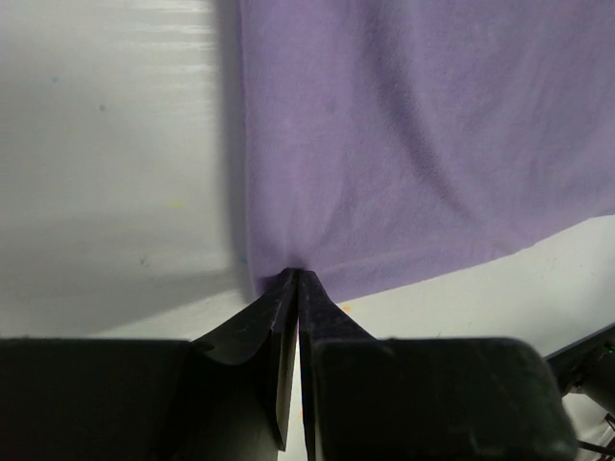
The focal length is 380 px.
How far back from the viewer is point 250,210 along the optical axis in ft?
0.438

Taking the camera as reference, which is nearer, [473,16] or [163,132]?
[163,132]

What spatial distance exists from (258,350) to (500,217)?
0.170 metres

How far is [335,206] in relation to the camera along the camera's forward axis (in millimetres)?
150

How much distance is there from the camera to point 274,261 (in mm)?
149

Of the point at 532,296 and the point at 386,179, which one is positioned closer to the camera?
the point at 386,179

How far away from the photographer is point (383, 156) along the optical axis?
149 mm

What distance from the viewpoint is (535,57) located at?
0.159m

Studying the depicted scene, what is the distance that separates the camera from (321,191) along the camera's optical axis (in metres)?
0.144

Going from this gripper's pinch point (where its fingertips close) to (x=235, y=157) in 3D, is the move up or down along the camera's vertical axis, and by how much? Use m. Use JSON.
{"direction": "up", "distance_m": 0.042}

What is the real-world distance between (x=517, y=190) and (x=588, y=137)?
5.0cm

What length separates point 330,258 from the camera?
16.0cm

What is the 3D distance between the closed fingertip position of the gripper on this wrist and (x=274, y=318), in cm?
5.5

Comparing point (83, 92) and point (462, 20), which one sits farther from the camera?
point (462, 20)

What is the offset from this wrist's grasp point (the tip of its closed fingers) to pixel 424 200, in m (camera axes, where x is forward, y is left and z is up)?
(0.019, -0.057, 0.032)

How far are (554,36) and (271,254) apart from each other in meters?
0.152

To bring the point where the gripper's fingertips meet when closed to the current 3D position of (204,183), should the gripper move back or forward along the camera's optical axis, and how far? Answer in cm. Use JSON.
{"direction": "back", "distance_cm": 2.9}

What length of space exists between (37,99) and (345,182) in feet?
0.325

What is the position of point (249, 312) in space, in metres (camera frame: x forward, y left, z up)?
(0.098, 0.016, -0.020)

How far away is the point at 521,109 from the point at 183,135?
5.86 inches

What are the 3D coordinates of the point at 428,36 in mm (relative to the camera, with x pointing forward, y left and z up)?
(131, -41, 70)

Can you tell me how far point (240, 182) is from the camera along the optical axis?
0.126 meters

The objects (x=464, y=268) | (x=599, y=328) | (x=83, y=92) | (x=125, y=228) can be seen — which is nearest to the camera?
(x=83, y=92)

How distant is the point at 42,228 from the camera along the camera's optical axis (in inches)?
4.10

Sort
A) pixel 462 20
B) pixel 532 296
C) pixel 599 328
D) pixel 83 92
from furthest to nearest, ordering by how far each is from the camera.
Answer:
pixel 599 328 → pixel 532 296 → pixel 462 20 → pixel 83 92

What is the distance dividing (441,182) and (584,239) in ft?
0.619

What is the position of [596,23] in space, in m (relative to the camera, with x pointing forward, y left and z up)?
(0.163, -0.125, 0.093)
